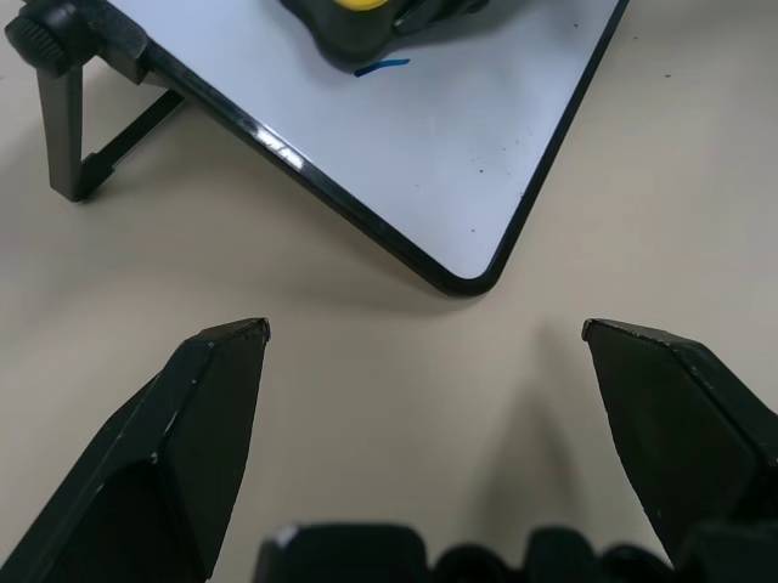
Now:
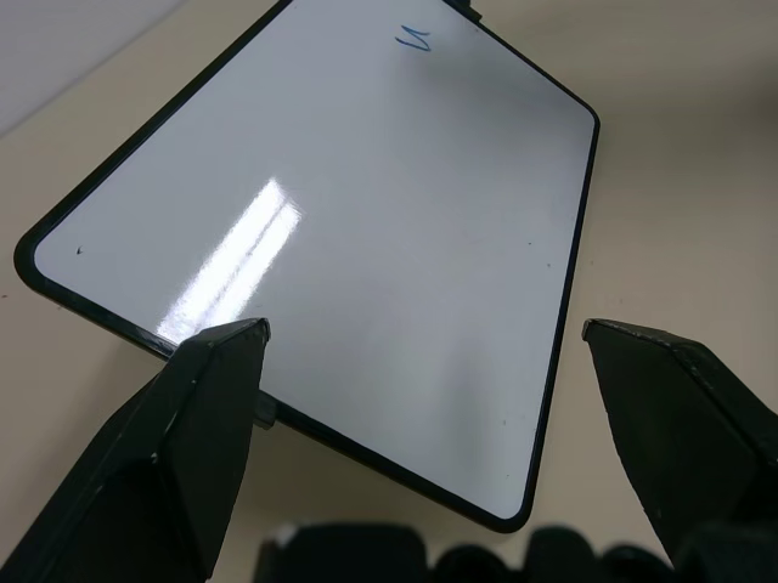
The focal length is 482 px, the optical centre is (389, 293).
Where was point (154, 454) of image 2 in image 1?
on the gripper
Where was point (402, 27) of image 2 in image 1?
out of view
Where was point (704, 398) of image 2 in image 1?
on the gripper
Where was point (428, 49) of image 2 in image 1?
out of view
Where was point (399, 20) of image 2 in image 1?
out of view
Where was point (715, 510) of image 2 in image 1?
on the gripper
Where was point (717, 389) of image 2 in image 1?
on the gripper
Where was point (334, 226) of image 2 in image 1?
out of view
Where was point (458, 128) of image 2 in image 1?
out of view
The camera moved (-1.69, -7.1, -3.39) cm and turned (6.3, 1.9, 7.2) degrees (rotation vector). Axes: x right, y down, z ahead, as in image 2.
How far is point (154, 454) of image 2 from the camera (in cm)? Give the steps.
Same point in image 1: it moves with the camera, so can't triangulate
Estimated depth ≈ 5.9 cm
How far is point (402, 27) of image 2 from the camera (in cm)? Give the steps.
Same point in image 1: out of view, so can't triangulate
Estimated depth ≈ 26.6 cm
